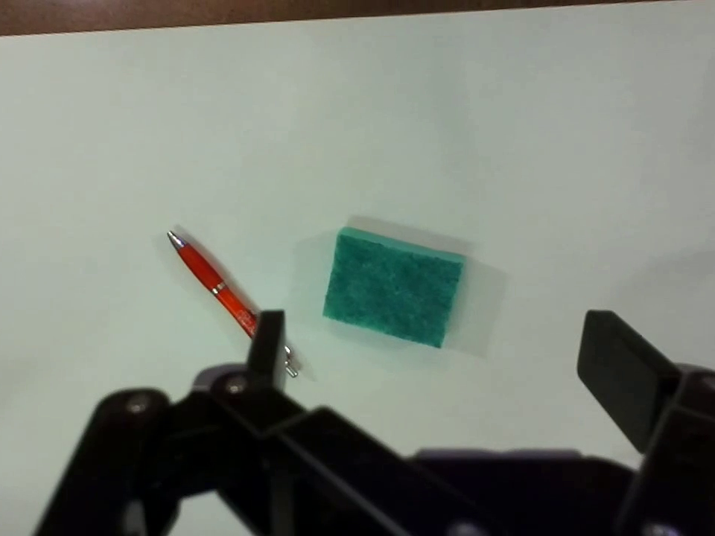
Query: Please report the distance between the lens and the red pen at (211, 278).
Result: I'd say 38.8 cm.
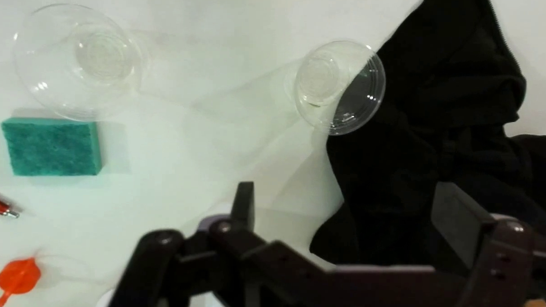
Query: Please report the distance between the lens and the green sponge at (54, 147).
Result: I'd say 36.1 cm.
